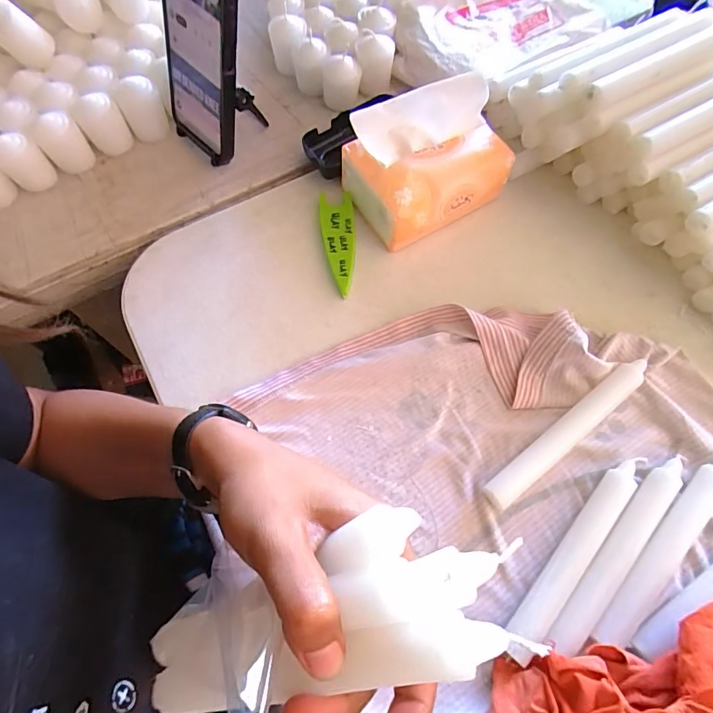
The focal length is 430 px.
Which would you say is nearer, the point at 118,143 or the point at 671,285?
the point at 671,285

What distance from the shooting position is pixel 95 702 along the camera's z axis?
0.247 metres

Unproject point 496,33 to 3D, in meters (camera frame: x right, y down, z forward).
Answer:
(0.146, -0.336, 0.449)

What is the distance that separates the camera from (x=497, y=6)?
475 mm

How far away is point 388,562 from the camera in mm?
152

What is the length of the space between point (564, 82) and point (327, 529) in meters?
0.370

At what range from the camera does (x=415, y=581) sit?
0.486 ft

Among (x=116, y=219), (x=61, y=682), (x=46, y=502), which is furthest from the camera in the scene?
(x=116, y=219)

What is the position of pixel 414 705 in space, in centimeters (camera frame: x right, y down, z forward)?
(2.1, 12.8, 15.9)

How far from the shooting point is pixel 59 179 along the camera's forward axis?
1.363 ft

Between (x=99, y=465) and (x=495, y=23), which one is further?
(x=495, y=23)

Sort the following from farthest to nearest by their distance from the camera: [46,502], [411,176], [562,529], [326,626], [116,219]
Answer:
[116,219] → [411,176] → [562,529] → [46,502] → [326,626]

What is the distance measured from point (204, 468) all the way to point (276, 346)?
6.12 inches

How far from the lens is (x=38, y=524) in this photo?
249mm

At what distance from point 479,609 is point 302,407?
0.600ft

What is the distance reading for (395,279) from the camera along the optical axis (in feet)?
1.248

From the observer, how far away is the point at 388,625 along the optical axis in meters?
0.146

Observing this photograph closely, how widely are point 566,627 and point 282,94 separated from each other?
53.7cm

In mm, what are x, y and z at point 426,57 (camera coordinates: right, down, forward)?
(71, -301, 434)

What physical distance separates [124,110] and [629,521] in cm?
54.1

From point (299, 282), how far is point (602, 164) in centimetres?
28.2

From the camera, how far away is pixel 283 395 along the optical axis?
332 millimetres

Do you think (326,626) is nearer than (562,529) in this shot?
Yes
